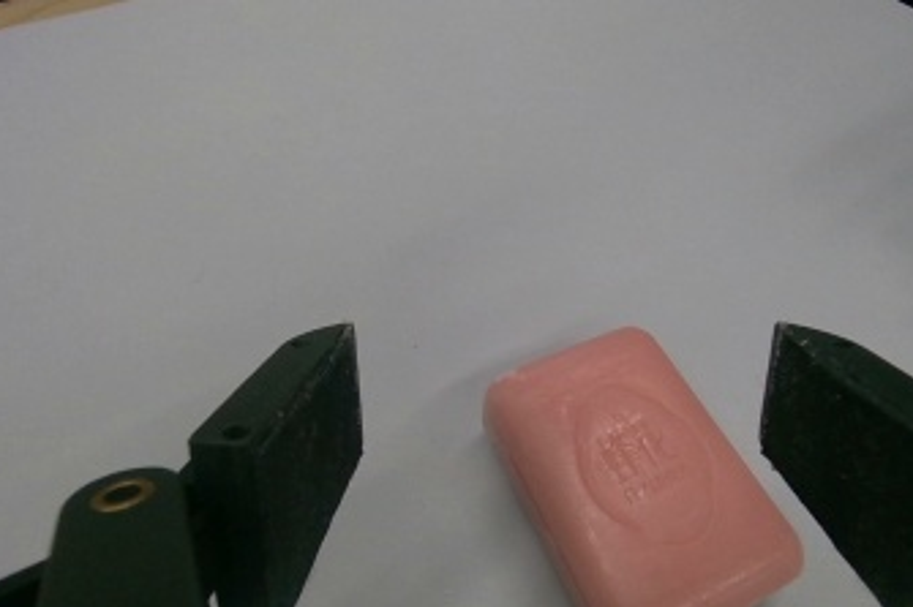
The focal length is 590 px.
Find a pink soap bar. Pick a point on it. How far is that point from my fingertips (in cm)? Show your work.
Where the fingertips would meet: pixel (549, 366), depth ~ 11.4 cm
Pink soap bar: pixel (669, 537), depth ~ 13.6 cm
Forward = object depth - fingertip depth = 13.6 - 11.4 = 2.2 cm
Right of the fingertips ~ 3.0 cm
Down from the fingertips ~ 4.1 cm
Straight-line distance = sqrt(forward**2 + right**2 + down**2) = sqrt(2.2**2 + 3.0**2 + 4.1**2) = 5.5 cm
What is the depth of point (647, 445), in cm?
14.8
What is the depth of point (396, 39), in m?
0.295
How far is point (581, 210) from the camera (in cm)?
23.4
